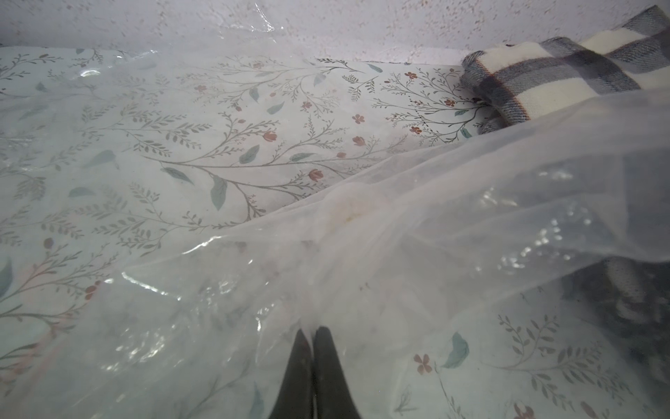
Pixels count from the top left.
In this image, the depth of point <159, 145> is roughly 24.9 centimeters.
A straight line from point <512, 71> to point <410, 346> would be 30.9 centimeters long.
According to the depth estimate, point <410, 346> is 16.0 centimeters from the camera.
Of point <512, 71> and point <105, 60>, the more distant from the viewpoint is point <105, 60>.
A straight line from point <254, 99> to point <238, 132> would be 6.1 centimeters long.
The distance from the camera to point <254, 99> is 30.2 centimeters.
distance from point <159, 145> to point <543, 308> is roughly 37.5 centimeters
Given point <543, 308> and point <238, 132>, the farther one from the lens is point <238, 132>.
